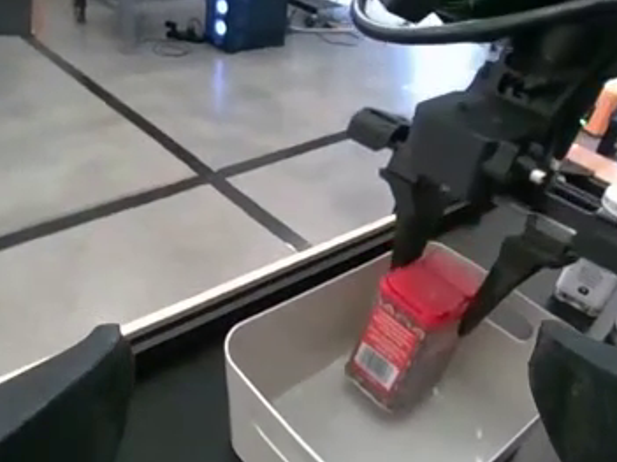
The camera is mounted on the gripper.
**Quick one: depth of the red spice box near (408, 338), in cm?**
Around 33 centimeters

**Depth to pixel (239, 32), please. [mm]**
Around 3747 millimeters

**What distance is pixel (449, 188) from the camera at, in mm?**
Around 283 millimeters

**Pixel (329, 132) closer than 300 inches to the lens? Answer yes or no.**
Yes

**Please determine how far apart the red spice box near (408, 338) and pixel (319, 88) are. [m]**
Around 3.27 meters

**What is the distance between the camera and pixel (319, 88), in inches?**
Around 137 inches

